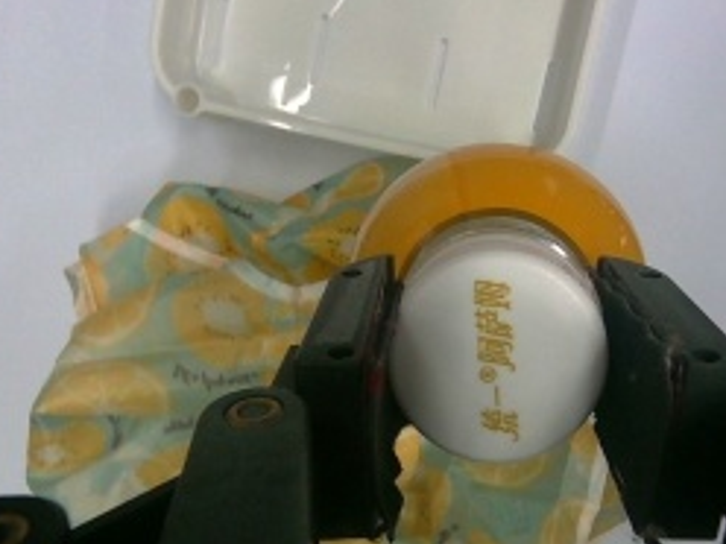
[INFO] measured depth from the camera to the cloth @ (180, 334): 287 millimetres
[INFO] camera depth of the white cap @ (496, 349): 89 millimetres
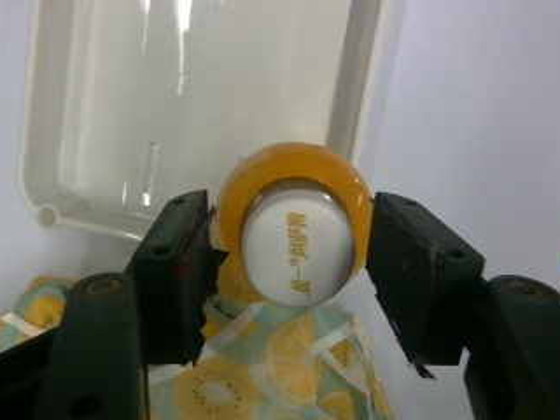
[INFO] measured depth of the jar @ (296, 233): 95 millimetres
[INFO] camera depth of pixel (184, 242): 83 millimetres
